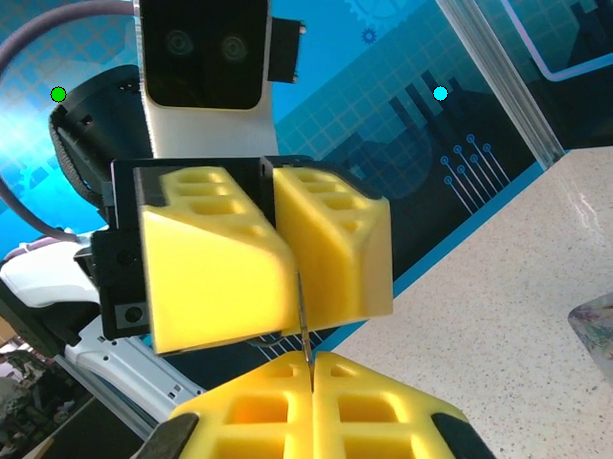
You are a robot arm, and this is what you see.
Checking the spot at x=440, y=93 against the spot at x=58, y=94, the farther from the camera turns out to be the spot at x=440, y=93.
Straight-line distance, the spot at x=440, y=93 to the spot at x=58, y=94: 732 mm.
